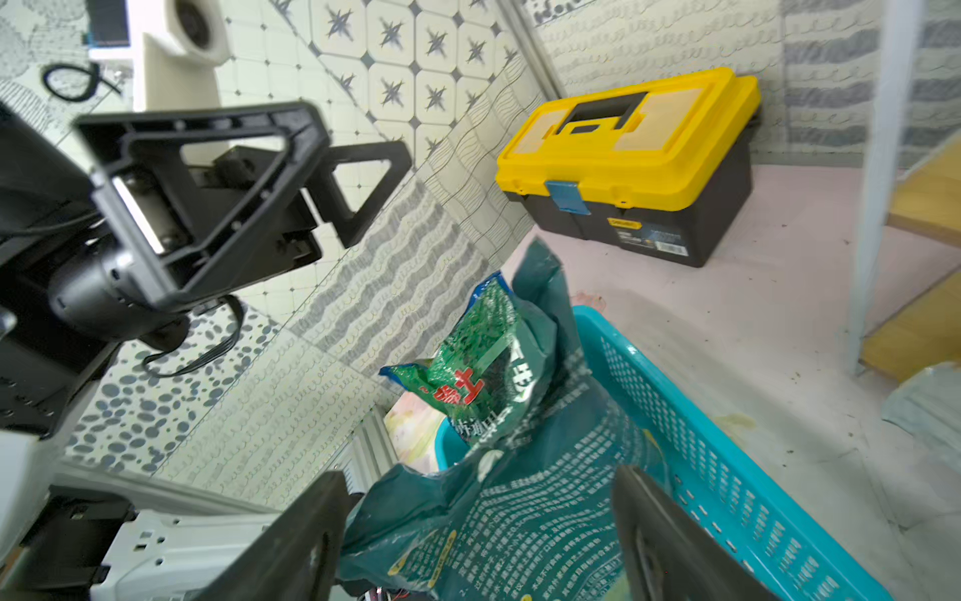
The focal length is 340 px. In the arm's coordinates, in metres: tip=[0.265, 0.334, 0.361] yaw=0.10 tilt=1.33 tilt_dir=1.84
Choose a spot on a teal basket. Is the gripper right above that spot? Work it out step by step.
Teal basket: pixel (726, 491)
Going straight down, the gripper lands: below the image
Error right in the image ≈ 0.058 m
Error up in the image ≈ 0.070 m
Image right, in the arm's axes = (cos(yaw), sin(yaw)) = (cos(0.10), sin(0.10)) = (0.995, 0.100)
Image up, in the arm's axes = (-sin(yaw), cos(yaw)) = (-0.100, 0.995)
Move = error right * image right + error up * image up = 0.058 * (0.995, 0.100) + 0.070 * (-0.100, 0.995) = (0.051, 0.075) m
New position = tip + move = (0.265, 0.334) + (0.051, 0.075) = (0.316, 0.409) m
Distance to move = sqrt(0.051^2 + 0.075^2) = 0.091 m
Lined up (within 0.02 m)? 0.091 >= 0.02, so no
